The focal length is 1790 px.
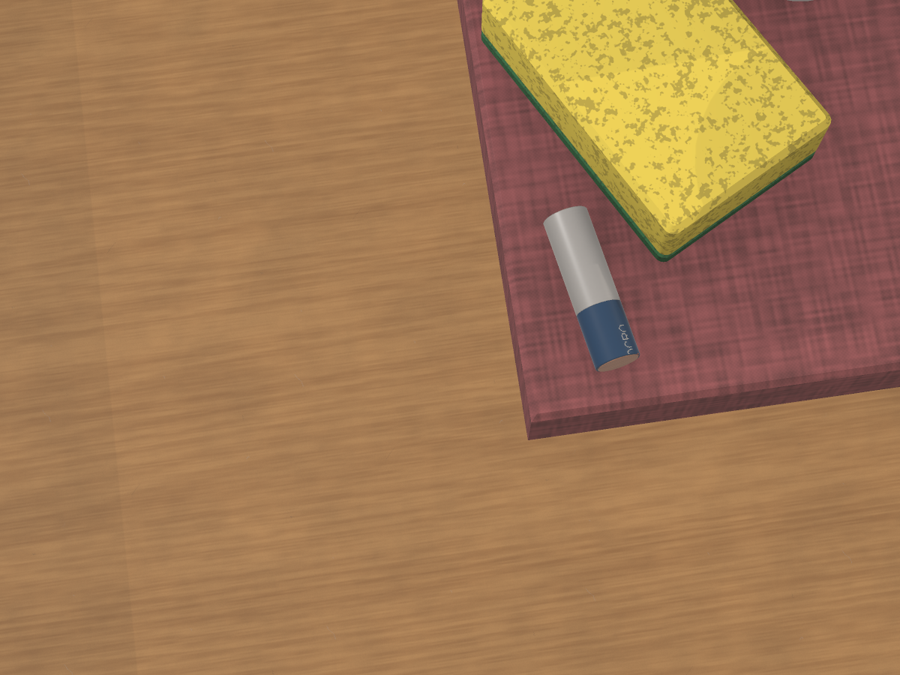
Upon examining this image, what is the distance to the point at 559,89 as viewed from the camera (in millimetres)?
544

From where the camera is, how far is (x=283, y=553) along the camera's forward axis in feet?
4.558

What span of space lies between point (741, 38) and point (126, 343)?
0.957 meters

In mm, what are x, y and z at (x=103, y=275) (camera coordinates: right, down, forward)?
(-281, -50, 1450)

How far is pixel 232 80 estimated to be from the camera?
1.495 metres

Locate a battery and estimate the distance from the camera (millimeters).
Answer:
(591, 289), 543 millimeters

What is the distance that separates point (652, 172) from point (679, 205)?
1.3 cm

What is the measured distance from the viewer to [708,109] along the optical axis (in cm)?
54.2

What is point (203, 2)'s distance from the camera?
151.4 centimetres

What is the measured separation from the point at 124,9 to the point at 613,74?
3.410 ft

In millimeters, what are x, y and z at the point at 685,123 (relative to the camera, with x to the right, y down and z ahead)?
(71, -65, 541)

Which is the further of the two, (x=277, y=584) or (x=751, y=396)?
(x=277, y=584)

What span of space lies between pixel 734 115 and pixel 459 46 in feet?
3.217

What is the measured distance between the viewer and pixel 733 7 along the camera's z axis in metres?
0.551

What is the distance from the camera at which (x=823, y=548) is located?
1.390 metres

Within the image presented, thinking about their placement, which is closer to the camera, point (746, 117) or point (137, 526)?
point (746, 117)

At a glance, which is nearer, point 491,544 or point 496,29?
point 496,29

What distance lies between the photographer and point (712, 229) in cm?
56.2
